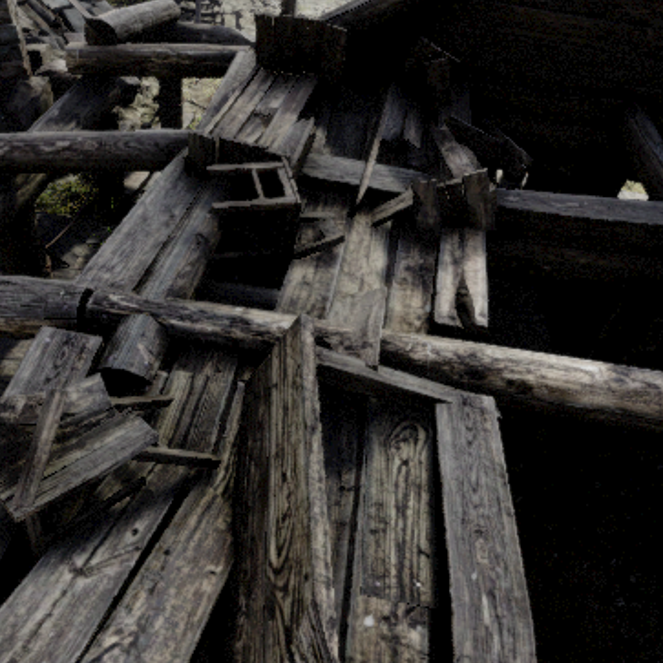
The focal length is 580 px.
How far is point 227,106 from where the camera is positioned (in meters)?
5.53

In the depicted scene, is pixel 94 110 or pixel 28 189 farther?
pixel 94 110

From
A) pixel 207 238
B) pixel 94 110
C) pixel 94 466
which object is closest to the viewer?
pixel 94 466

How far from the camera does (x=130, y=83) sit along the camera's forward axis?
11.5 metres

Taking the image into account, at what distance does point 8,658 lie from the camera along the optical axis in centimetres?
238

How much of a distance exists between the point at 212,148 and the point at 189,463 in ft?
8.82

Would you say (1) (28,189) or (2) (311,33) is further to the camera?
(1) (28,189)

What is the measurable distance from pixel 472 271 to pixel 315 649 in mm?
3023

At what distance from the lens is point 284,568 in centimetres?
256

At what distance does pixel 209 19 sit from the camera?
15.5 meters

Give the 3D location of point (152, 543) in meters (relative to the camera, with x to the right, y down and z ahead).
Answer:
(-0.88, 1.01, 3.17)

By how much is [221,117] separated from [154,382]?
9.42ft

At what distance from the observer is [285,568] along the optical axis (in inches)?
100

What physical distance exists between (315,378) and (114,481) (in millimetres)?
1137

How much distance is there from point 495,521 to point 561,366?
1.21 m

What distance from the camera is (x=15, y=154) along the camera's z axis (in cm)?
574

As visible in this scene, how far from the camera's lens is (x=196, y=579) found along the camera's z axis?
2872mm

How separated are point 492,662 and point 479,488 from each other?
796mm

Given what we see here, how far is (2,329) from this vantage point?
4059mm

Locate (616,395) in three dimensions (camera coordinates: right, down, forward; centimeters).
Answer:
(188, 40, 389)

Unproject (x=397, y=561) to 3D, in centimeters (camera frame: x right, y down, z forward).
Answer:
(34, 114, 320)

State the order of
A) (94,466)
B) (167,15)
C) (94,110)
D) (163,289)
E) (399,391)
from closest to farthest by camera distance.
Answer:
(94,466) < (399,391) < (163,289) < (94,110) < (167,15)

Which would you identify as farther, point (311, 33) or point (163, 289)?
point (311, 33)
